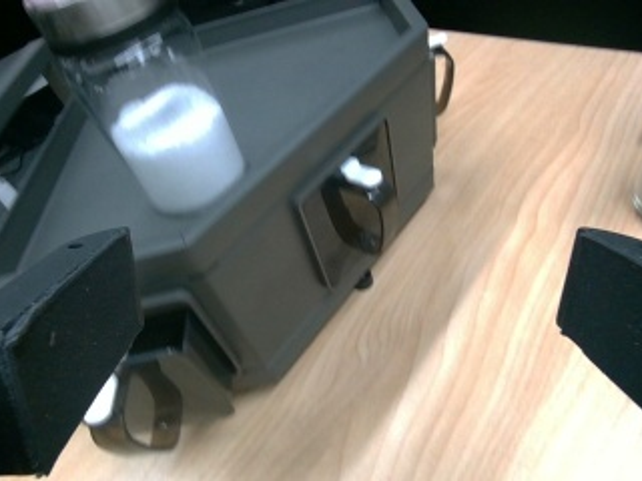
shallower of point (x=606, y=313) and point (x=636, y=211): Point (x=606, y=313)
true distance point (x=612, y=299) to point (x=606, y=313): 0.3 cm
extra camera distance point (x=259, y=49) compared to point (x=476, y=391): 10.4 cm
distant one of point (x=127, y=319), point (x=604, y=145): Point (x=604, y=145)
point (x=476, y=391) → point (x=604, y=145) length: 24.3 cm
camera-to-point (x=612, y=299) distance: 7.9 cm
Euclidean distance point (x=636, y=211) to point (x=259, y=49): 30.6 cm
